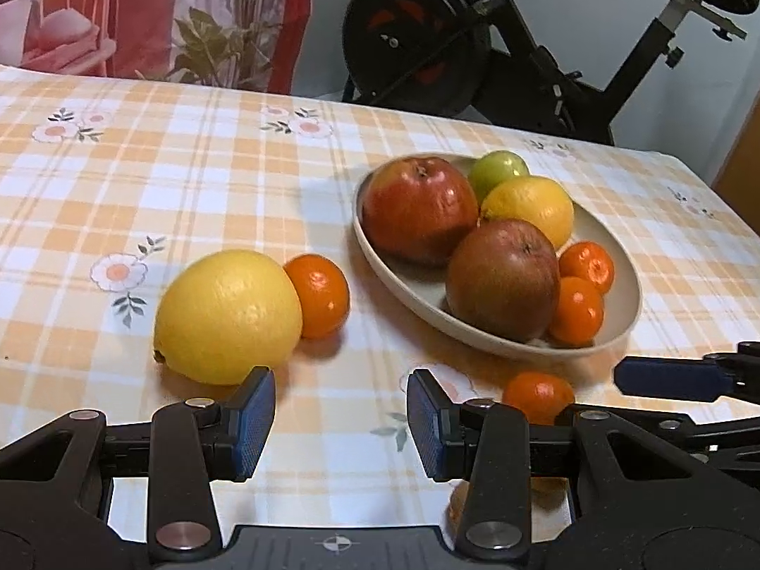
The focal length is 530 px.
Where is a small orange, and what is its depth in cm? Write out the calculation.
Pixel: (319, 295)
Edge pixels: (310, 254), (331, 337)
Apparent size = √((331 - 310)² + (337 - 254)²) = 86 px
Physical size ≈ 4.1 cm
Depth = focal length · physical size / apparent size = 530 · 4.1 / 86 = 25.3 cm
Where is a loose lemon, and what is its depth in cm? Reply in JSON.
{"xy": [228, 318], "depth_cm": 19.9}
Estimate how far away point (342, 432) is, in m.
0.218
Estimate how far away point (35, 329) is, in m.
0.223
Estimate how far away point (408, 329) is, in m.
0.275
